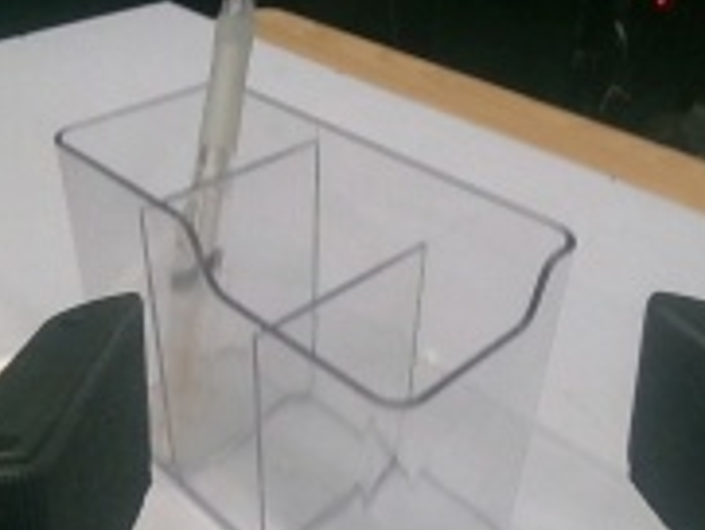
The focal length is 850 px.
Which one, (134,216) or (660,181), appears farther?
(660,181)

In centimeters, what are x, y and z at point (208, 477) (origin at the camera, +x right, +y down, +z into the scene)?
(-4.1, 6.0, 23.6)

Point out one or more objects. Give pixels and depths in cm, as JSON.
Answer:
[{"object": "pen", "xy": [220, 83], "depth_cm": 24.9}, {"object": "organizer", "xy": [356, 399], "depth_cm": 16.9}]

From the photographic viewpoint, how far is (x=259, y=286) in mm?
249

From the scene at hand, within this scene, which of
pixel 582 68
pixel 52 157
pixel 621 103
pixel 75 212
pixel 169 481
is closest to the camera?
pixel 75 212

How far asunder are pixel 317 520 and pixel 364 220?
3.26 inches

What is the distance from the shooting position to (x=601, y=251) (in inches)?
15.04

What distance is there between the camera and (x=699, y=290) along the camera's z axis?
14.16 inches

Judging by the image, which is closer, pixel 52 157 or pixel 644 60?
pixel 52 157

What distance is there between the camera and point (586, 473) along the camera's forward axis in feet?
0.883

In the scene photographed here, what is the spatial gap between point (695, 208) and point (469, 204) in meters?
0.287

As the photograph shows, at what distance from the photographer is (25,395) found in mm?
74

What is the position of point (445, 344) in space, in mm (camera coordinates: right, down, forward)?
(25, 22, 230)

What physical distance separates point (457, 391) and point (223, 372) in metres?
0.061

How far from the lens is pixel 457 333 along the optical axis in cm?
22.5

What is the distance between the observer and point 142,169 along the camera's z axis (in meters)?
0.248

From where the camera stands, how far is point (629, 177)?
1.589 ft

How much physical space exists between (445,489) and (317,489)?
2.9cm
